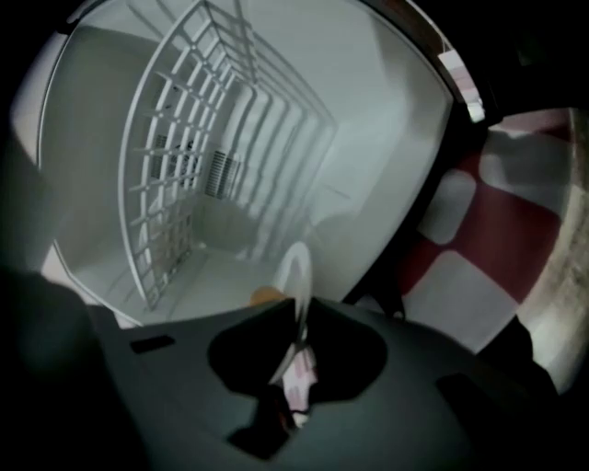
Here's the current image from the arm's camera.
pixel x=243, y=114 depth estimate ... 19.0 cm
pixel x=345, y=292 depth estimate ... 12.3 cm
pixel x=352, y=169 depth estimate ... 14.8 cm
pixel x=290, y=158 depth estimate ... 24.0 cm
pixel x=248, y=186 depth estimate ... 25.2 cm
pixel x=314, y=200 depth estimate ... 23.6 cm
